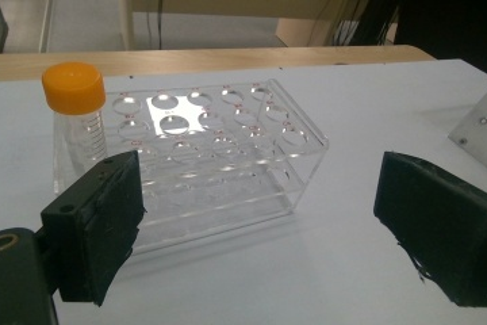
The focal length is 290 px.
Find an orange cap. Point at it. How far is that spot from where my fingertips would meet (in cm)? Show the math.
Where the fingertips would meet: pixel (254, 167), depth ≈ 11.2 cm
Orange cap: pixel (72, 79), depth ≈ 10.7 cm
Ahead = object depth - fingertip depth = 10.7 - 11.2 = -0.5 cm
Right of the fingertips ≈ -6.7 cm
Down from the fingertips ≈ -3.2 cm
Straight-line distance = sqrt(ahead^2 + right^2 + down^2) = sqrt((-0.5)^2 + (-6.7)^2 + (-3.2)^2) = 7.4 cm
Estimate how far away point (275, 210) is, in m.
0.232
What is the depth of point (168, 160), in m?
0.158
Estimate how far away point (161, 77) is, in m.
0.343
